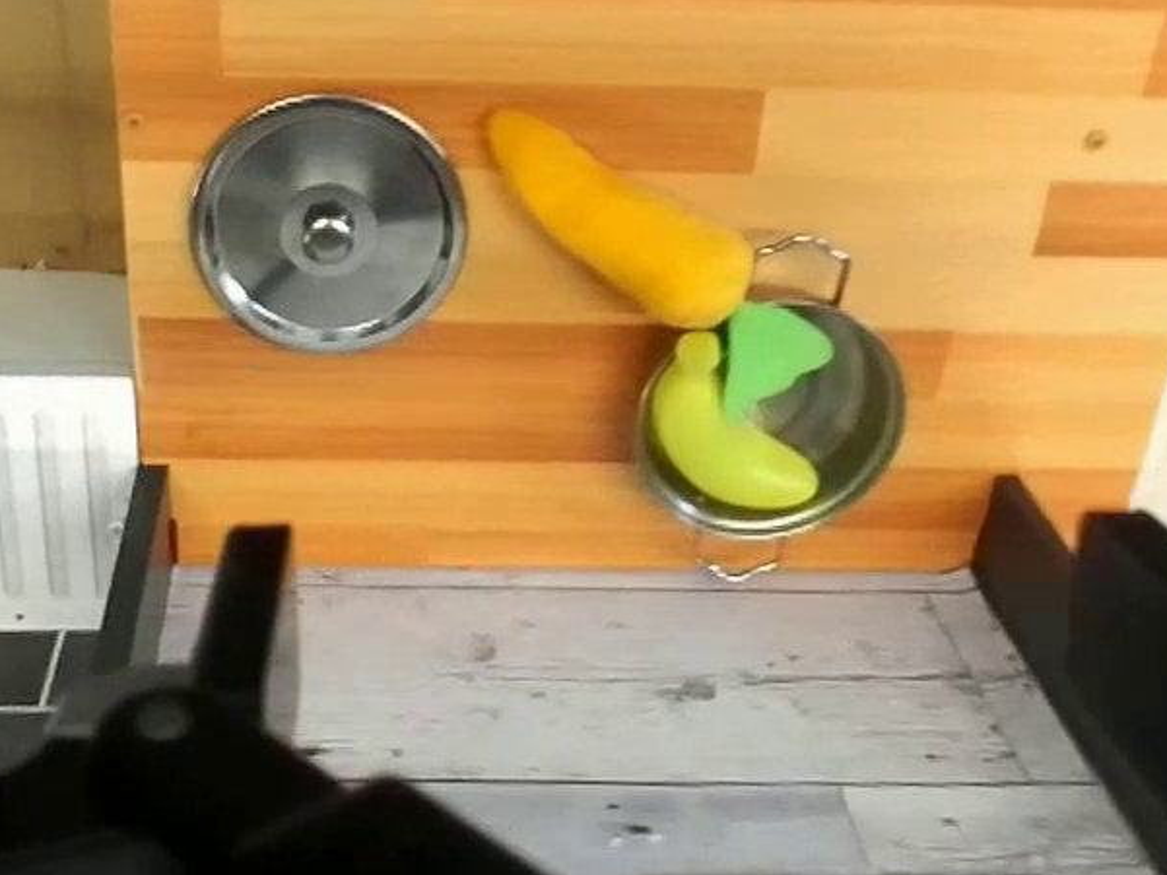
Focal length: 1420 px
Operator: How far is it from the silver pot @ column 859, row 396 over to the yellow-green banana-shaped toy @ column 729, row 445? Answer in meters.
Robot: About 0.054 metres, straight-line.
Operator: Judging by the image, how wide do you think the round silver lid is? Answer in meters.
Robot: 0.096 metres wide.
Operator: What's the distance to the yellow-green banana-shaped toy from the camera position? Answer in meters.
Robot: The yellow-green banana-shaped toy sits about 0.508 metres away.
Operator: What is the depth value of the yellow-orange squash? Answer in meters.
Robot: Depth: 0.466 metres.
